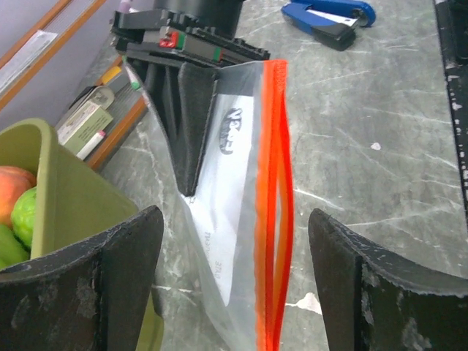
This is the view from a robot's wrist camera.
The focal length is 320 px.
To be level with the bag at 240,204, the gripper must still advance 0.9 centimetres.
